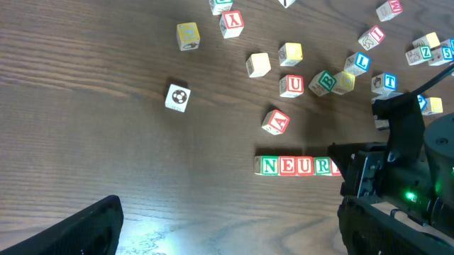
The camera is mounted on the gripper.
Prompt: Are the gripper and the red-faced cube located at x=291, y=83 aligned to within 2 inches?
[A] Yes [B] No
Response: [B] No

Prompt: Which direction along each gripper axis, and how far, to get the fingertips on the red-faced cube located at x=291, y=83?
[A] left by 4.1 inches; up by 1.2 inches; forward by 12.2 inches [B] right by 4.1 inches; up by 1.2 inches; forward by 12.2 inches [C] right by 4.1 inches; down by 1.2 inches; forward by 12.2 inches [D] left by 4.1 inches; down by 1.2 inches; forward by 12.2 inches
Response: [C] right by 4.1 inches; down by 1.2 inches; forward by 12.2 inches

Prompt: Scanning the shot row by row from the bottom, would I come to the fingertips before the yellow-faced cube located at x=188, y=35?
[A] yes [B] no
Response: [A] yes

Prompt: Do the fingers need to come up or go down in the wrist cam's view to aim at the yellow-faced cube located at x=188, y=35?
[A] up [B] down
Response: [A] up

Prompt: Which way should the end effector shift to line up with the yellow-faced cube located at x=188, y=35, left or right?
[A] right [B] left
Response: [B] left

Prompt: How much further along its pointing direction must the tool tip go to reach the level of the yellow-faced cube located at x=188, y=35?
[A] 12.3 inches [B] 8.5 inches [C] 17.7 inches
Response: [A] 12.3 inches

